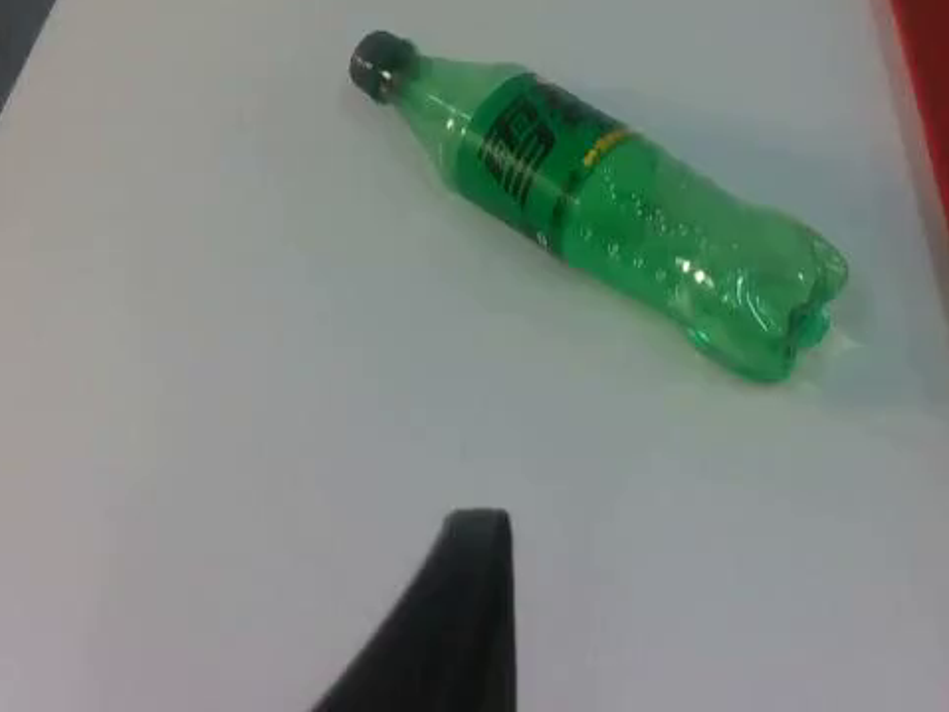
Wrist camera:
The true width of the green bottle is 6 cm.
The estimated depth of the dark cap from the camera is 54 cm.
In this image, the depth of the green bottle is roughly 45 cm.
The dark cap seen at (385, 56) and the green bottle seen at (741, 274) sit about 20 cm from each other.
